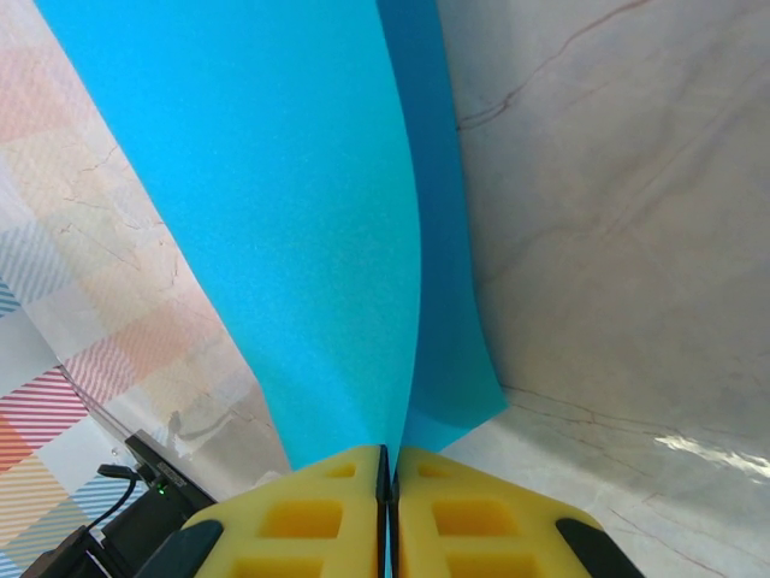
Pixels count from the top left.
For the arm to point straight at the teal-blue paper at column 253, row 113, its up/down shift in the gripper's own frame is 6.3 cm up.
The lateral shift required before the jaws line up with the teal-blue paper at column 253, row 113 is 2.5 cm to the left.
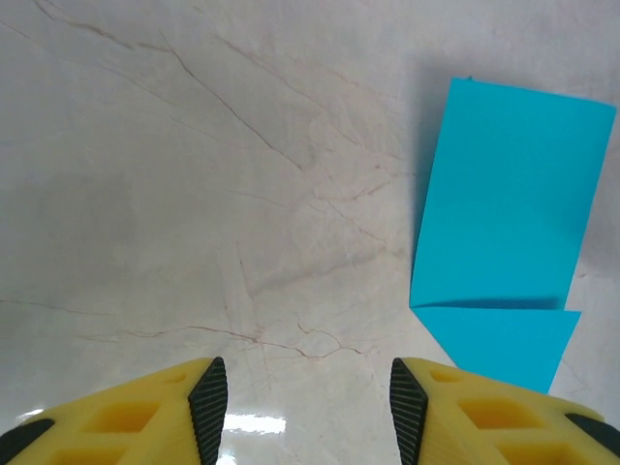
For the arm to point straight at the teal-blue creased paper sheet at column 519, row 155, its up/down shift in the gripper's own frame is 2.7 cm up.
The lateral shift required before the jaws line up with the teal-blue creased paper sheet at column 519, row 155 is 10.3 cm to the right.
